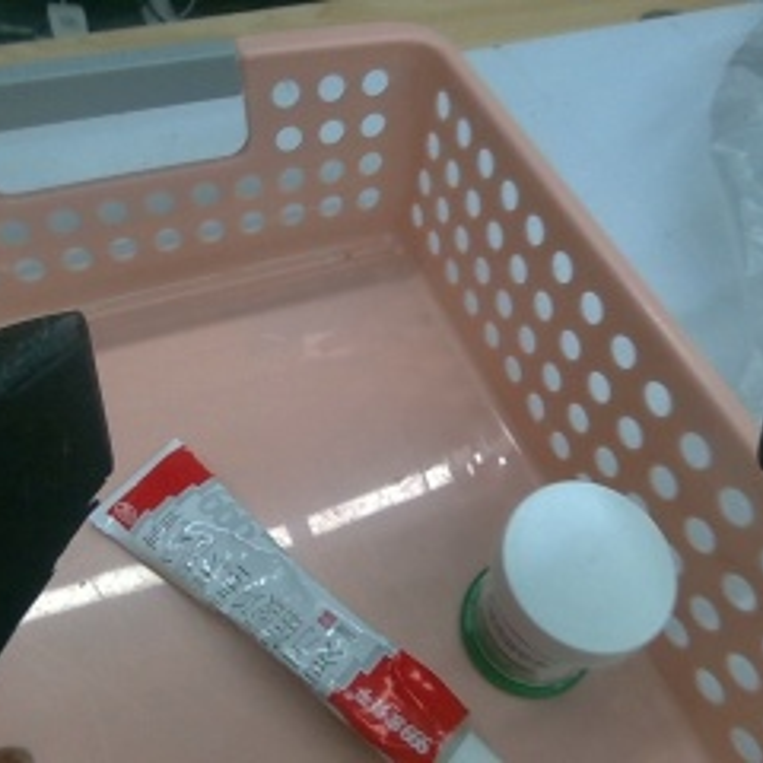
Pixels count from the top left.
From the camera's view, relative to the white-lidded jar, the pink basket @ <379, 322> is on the left.
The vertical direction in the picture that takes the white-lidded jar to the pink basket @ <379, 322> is up.
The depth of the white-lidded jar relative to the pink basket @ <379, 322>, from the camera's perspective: closer.
